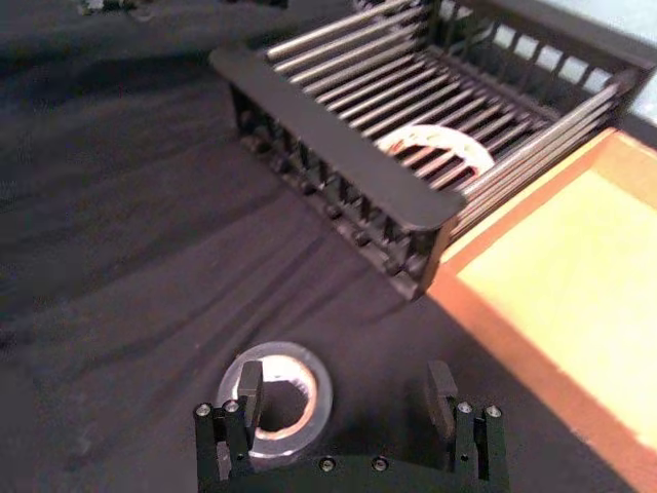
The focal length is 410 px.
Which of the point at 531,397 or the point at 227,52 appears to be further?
the point at 227,52

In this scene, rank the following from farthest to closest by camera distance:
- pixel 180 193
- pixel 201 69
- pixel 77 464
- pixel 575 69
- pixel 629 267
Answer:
pixel 201 69
pixel 575 69
pixel 180 193
pixel 629 267
pixel 77 464

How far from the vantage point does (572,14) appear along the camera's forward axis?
32.3 cm

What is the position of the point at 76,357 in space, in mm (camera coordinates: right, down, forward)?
(-158, 65, 248)

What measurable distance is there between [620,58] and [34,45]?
23.48 inches

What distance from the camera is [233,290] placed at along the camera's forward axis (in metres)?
0.276

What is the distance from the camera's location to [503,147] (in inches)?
14.07

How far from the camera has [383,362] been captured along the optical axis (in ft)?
0.809

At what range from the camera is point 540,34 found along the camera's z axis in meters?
0.327

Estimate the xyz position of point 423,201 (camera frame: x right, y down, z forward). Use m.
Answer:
(0.047, -0.026, 0.205)

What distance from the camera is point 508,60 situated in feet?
1.191

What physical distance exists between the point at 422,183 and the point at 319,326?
0.365 ft

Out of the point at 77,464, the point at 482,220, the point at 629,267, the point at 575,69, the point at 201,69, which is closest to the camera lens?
the point at 77,464

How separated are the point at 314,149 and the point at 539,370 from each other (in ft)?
0.573

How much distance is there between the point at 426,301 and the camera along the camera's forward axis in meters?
0.271

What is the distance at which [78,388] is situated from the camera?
23.7 cm

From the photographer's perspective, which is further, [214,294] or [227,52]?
[227,52]

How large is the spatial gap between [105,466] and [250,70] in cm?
25.9

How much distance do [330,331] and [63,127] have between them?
0.329 m

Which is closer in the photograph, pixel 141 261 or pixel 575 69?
pixel 141 261

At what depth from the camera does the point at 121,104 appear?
0.403 metres

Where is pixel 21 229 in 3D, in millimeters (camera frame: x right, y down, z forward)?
(-238, -18, 308)

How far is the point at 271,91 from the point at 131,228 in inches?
5.89
